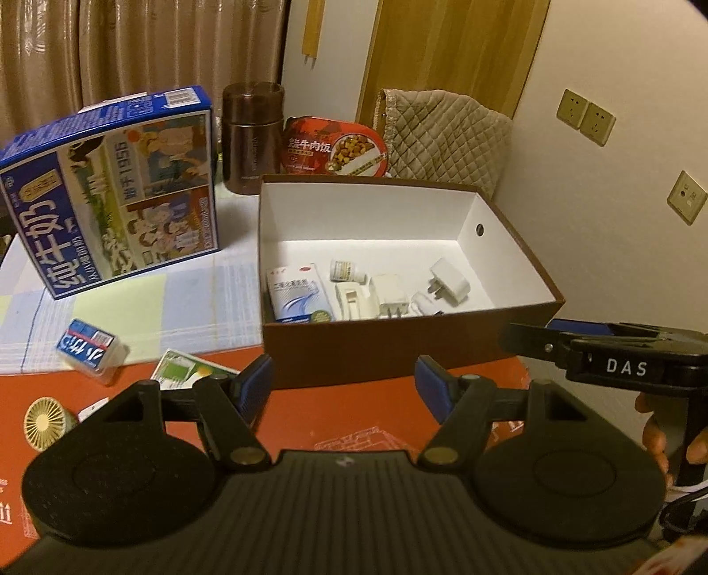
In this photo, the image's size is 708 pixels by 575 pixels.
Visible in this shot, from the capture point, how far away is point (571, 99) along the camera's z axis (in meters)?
0.612

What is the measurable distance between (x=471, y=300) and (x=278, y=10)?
1.318 m

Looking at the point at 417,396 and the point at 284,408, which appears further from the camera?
the point at 417,396

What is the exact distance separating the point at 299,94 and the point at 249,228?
77.2 cm

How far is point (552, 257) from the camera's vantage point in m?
0.809

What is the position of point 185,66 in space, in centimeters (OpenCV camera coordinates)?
(-65.3, -87.9, 102.4)

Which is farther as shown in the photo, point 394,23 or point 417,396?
point 394,23

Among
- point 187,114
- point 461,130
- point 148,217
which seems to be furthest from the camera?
point 461,130

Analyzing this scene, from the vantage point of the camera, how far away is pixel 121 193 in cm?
31.3

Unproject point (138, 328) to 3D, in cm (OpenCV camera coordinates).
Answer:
(-25.6, 5.9, 35.0)

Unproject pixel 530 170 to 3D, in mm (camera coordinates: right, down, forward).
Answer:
(537, -321, 809)

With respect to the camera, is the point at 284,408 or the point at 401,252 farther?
the point at 401,252

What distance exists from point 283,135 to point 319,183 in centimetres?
22.3

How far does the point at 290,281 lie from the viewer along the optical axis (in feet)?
1.278

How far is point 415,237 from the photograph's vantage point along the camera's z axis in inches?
21.47

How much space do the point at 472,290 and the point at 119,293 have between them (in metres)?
0.520

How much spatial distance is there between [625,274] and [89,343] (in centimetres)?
103.0

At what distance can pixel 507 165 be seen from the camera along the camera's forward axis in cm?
88.4

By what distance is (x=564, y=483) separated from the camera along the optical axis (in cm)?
4.3

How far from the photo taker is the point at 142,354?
1.075 feet

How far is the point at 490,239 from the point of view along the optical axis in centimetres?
47.3

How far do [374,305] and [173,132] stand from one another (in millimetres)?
321

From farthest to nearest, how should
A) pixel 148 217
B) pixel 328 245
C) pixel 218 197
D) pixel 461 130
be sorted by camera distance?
pixel 461 130 > pixel 218 197 > pixel 328 245 > pixel 148 217
